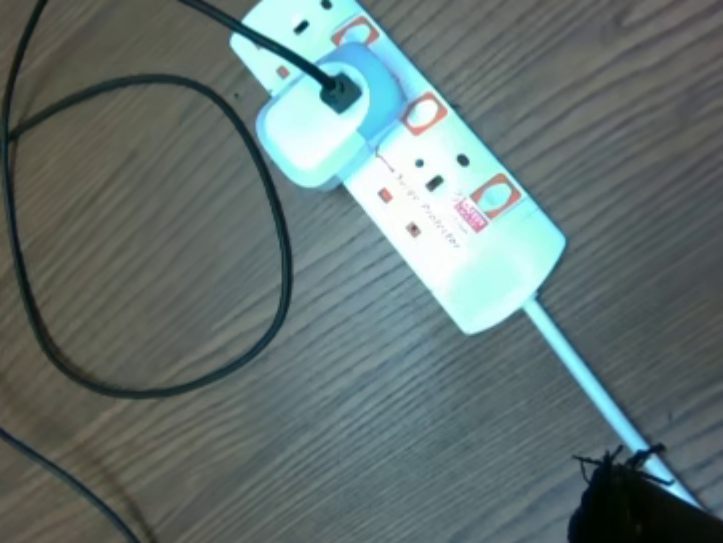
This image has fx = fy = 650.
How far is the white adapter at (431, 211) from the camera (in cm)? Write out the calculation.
True size ≈ 29.6 cm
Opposite edges: (252, 11), (644, 448)
Apparent size = √((644 - 252)² + (448 - 11)²) = 587 px
Distance = focal length · true size / apparent size = 650 · 29.6 / 587 = 32.8 cm
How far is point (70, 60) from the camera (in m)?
0.42
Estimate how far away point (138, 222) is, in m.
0.40
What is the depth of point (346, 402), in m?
0.36
